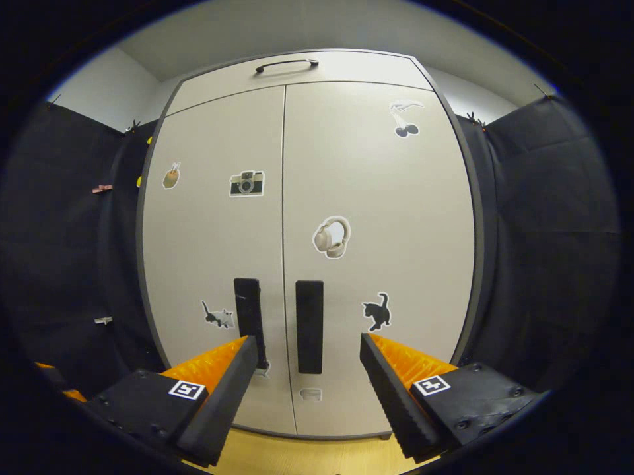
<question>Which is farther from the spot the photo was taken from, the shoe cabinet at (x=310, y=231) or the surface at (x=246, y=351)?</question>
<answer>shoe cabinet at (x=310, y=231)</answer>
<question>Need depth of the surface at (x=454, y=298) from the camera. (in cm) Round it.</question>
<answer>22</answer>
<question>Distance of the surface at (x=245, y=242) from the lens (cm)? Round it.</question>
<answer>25</answer>
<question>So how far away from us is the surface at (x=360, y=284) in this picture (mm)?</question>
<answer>236</answer>
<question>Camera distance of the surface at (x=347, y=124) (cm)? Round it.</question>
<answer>24</answer>
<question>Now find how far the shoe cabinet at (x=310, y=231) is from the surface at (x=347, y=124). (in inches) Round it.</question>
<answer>7</answer>
